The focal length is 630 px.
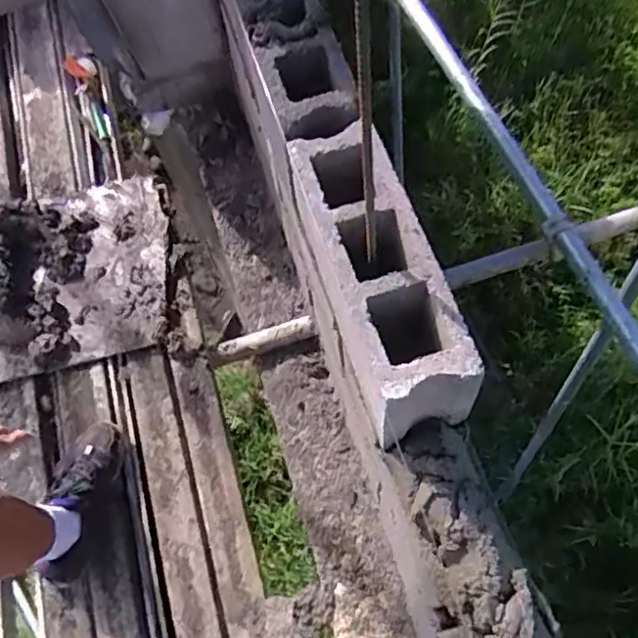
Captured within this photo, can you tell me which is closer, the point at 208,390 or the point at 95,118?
the point at 208,390

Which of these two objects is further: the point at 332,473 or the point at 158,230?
the point at 158,230

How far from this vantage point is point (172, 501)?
117.0 centimetres

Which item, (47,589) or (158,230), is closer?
(47,589)

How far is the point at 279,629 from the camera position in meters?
0.560

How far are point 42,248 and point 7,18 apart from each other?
78.4cm

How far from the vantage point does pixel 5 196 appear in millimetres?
1530

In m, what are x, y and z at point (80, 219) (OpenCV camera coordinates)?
(-0.542, -0.227, 1.479)

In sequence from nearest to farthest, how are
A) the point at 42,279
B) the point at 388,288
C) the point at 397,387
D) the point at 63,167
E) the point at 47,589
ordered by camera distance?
the point at 397,387, the point at 388,288, the point at 47,589, the point at 42,279, the point at 63,167

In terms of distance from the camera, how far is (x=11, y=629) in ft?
3.530

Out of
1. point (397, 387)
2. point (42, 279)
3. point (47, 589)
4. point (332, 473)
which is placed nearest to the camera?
point (397, 387)

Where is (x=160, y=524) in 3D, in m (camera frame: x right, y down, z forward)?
(-0.285, 0.374, 1.155)

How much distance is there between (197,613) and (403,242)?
0.729 m

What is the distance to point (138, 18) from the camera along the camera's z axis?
1480mm

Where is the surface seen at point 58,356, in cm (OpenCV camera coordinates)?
(-52.4, 7.6, 130.3)

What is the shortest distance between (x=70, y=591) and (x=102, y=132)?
108.5 centimetres

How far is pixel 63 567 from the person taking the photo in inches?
43.70

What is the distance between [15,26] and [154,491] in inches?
53.50

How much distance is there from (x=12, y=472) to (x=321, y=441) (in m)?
0.585

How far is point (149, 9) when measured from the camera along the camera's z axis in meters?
1.477

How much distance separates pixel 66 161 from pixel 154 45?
0.349 metres

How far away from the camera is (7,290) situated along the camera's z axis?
53.05 inches

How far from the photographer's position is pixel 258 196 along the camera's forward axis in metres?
1.581
